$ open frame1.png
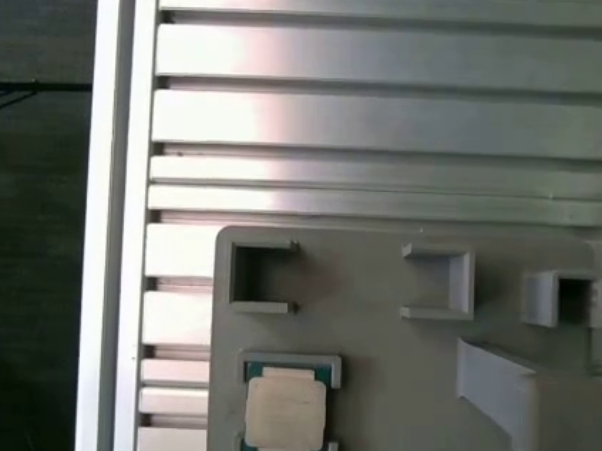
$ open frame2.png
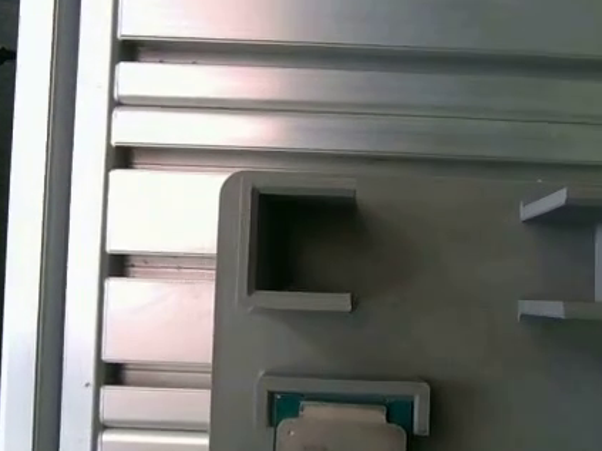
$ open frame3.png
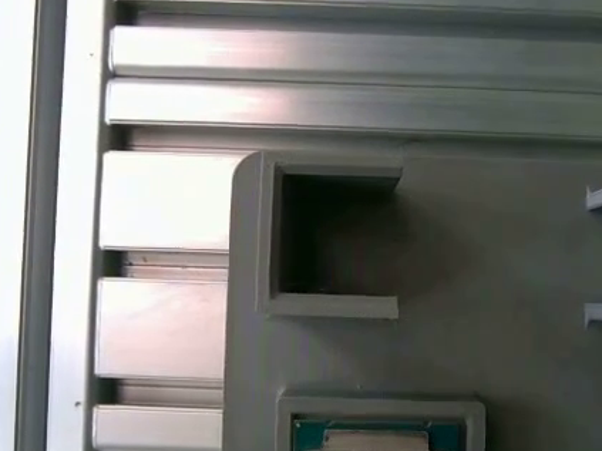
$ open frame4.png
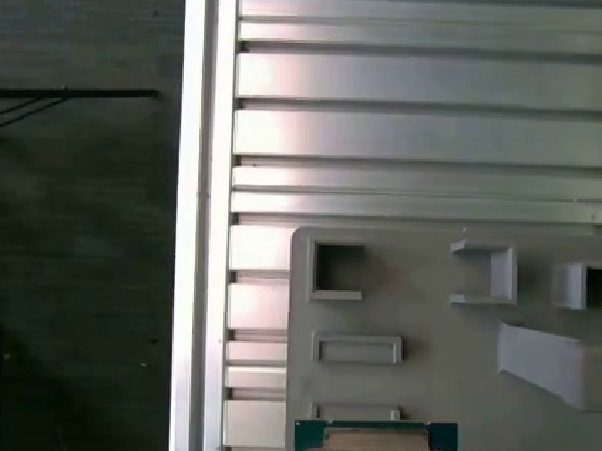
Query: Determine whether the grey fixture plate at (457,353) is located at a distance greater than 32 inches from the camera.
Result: no
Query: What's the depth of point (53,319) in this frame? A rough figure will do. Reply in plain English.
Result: It's roughly 50 inches from the lens.
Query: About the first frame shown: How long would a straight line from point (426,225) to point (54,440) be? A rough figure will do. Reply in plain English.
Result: About 44 inches apart.
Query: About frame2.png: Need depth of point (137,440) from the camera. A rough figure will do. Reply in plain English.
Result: Point (137,440) sits about 8 inches away.
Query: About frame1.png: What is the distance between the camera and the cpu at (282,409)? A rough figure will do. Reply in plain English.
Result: I'd say 12 inches.
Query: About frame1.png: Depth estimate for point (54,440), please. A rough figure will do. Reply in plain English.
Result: Somewhere near 46 inches.
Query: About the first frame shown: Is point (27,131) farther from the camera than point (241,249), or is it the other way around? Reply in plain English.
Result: Farther: point (27,131)
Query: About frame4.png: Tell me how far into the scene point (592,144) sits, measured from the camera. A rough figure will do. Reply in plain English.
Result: Depth: 15 inches.
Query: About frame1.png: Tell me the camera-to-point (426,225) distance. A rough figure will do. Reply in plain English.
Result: It's roughly 13 inches from the lens.
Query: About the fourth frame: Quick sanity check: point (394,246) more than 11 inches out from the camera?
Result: yes
